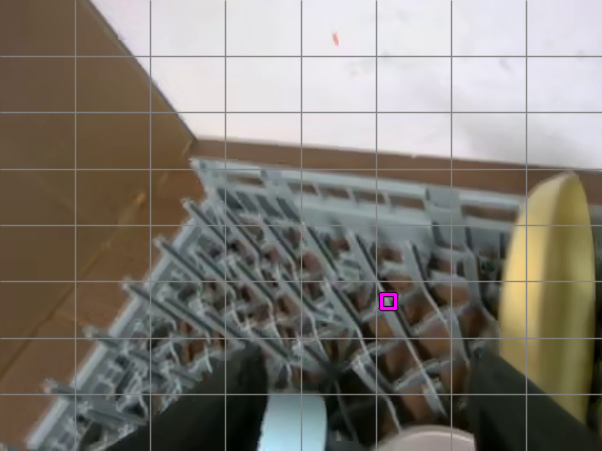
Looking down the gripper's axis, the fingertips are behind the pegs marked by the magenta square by two hundred fifty-one millimetres.
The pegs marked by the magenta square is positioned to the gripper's right.
